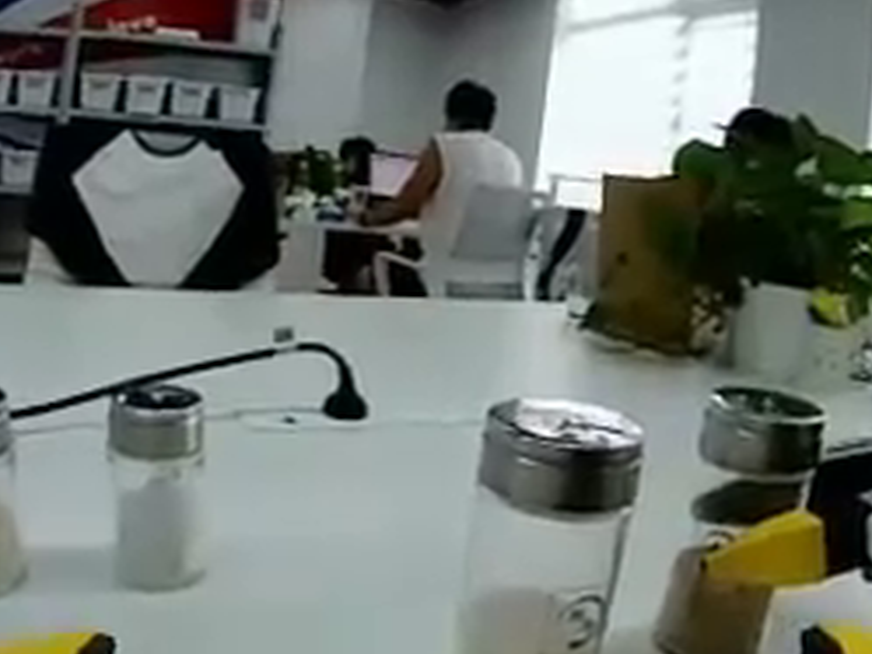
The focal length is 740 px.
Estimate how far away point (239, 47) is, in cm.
464.9
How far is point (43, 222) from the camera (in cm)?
109.5
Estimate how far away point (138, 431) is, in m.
0.287
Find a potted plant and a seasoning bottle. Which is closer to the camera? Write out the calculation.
Potted plant: pixel (786, 239), depth: about 90.9 cm
Seasoning bottle: pixel (562, 463), depth: about 21.8 cm
Depths: 21.8 < 90.9
Closer: seasoning bottle
